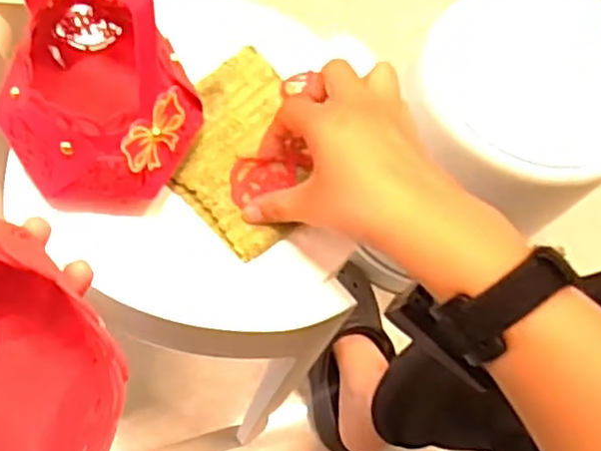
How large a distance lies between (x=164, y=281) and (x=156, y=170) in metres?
0.076

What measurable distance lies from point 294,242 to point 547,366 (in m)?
0.180

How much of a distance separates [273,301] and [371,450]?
0.440 m

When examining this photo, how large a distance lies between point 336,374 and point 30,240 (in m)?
0.637

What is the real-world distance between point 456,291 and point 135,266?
0.200 m

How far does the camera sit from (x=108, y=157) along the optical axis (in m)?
0.388

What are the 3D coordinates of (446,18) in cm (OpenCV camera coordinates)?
(13.4, -20.2, 77.8)

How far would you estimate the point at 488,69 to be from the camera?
0.768m

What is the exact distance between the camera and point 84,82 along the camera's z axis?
466 millimetres

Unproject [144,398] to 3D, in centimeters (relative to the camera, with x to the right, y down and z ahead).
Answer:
(-19.6, 21.9, 80.6)

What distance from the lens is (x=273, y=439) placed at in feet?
2.754

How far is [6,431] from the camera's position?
0.843 feet

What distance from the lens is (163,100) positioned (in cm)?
39.3

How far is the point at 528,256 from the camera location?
0.348 metres

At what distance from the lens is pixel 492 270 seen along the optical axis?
348 millimetres

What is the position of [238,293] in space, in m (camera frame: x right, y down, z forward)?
(-0.043, 0.046, 0.449)

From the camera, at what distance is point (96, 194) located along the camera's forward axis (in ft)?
1.343

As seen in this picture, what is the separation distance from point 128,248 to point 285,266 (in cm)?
10.6
